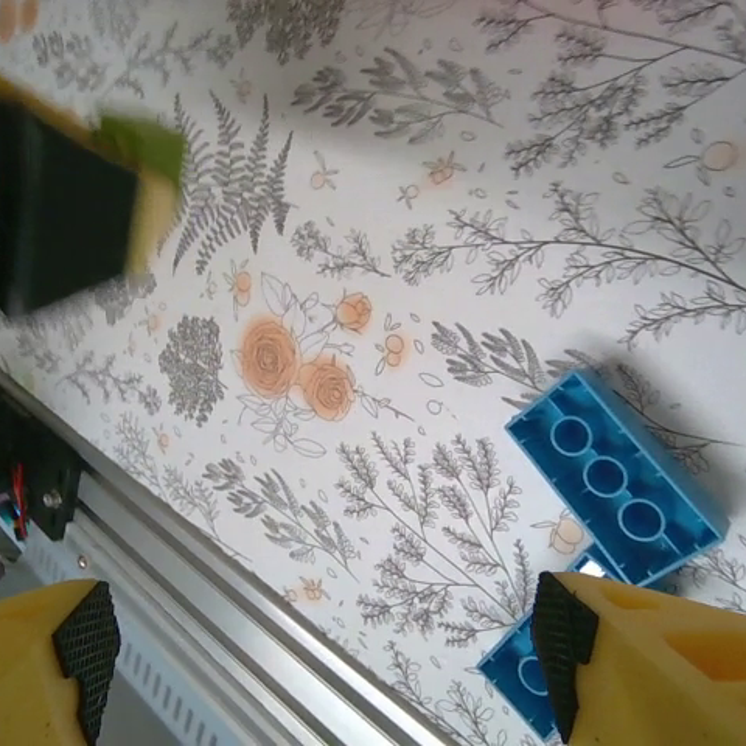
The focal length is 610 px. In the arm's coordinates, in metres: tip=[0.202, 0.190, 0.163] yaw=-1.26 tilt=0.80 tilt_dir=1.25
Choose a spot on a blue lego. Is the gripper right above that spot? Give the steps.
Blue lego: at (648, 516)
Going straight down, the gripper lands at: (579, 478)
Offset right in the image ~ 0.020 m
Offset up in the image ~ -0.010 m
Image right, in the arm's axes = (cos(yaw), sin(yaw)) = (cos(-1.26), sin(-1.26)) = (0.306, -0.952)
Image up, in the arm's axes = (-sin(yaw), cos(yaw)) = (0.952, 0.306)
Move = offset right * image right + offset up * image up = 0.020 * (0.306, -0.952) + (-0.010) * (0.952, 0.306) = (-0.003, -0.022) m
Target = tip + move = (0.202, 0.190) + (-0.003, -0.022) = (0.199, 0.168) m
Length of the move = sqrt((-0.003)**2 + (-0.022)**2) = 0.022 m
Lined up (within 0.02 m)? 0.022 >= 0.02, so no
